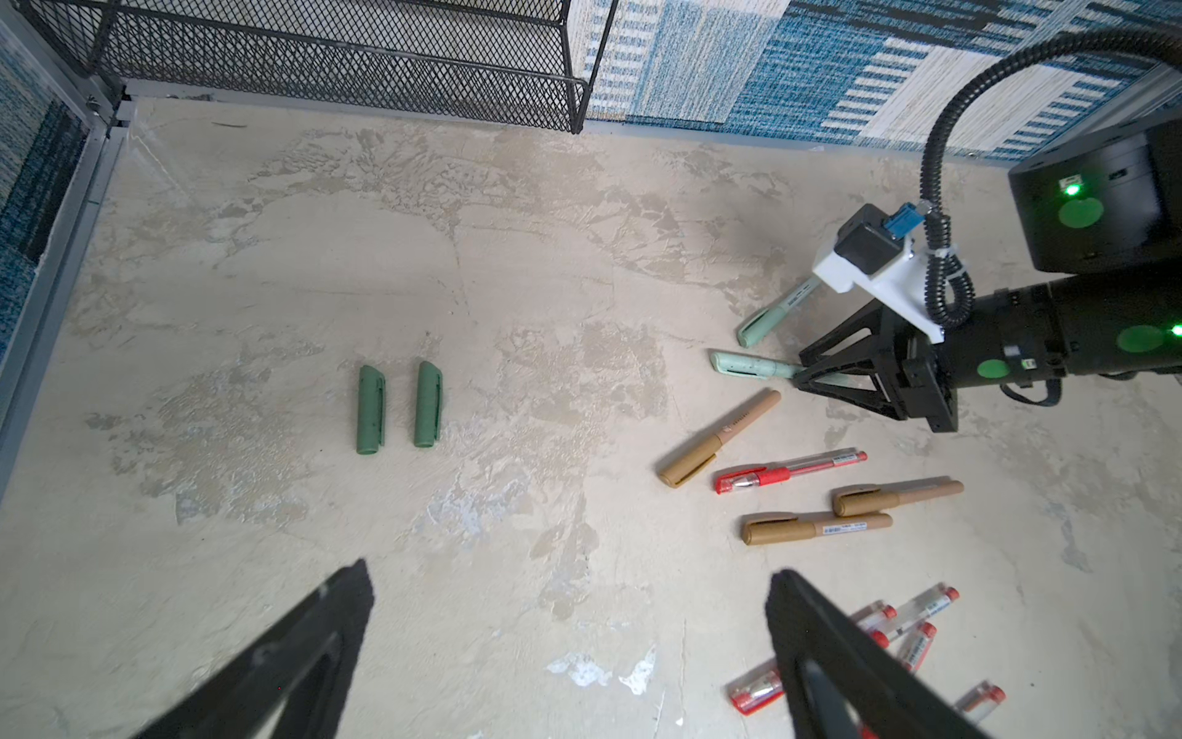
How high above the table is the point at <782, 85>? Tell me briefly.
Relative to the table, the height of the point at <782, 85> is 4.2 centimeters.
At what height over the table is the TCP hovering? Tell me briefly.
The fingertips are 20.1 centimeters off the table.
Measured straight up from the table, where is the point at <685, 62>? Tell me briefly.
Relative to the table, the height of the point at <685, 62> is 5.1 centimeters.
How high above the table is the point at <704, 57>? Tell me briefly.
The point at <704, 57> is 5.8 centimeters above the table.
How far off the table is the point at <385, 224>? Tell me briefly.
Relative to the table, the height of the point at <385, 224> is 0.0 centimeters.
